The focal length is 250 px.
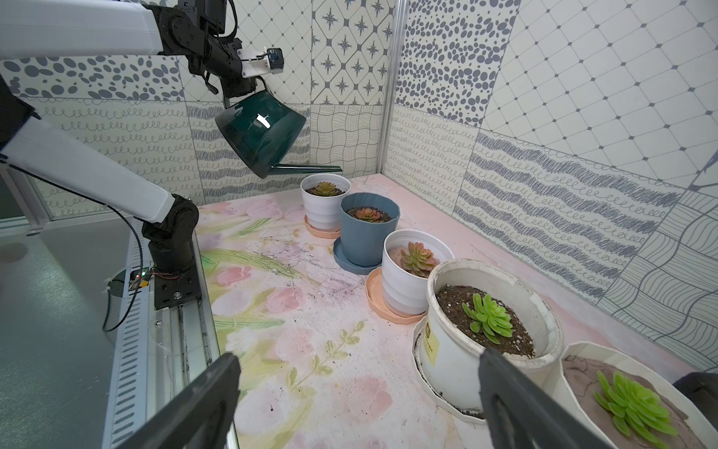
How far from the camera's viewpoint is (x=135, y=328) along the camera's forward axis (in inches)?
16.11

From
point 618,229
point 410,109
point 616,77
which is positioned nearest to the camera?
point 616,77

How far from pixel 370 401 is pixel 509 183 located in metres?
0.62

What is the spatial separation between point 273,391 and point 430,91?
875mm

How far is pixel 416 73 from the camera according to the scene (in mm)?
875

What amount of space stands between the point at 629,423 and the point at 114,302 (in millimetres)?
736

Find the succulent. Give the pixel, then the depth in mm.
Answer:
[633, 405], 262 mm

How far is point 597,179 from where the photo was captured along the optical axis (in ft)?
1.77

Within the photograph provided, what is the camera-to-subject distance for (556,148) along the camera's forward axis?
589mm

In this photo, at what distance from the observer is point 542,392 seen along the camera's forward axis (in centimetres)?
7.0

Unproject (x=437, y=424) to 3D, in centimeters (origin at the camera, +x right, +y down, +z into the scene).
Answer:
(11.2, 26.2, 34.4)

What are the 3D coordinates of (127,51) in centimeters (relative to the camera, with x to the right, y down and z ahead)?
(-30.8, -21.1, 33.8)

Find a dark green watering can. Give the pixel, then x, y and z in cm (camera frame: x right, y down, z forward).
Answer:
(258, 128), at (-21.1, -18.4, 54.6)

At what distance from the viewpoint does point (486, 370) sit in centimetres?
8.9

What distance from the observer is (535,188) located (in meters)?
0.64

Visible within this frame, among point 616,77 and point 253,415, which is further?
point 616,77

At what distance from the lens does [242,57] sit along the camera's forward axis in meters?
0.53

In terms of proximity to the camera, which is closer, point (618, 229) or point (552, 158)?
point (618, 229)

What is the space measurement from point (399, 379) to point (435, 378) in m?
0.06
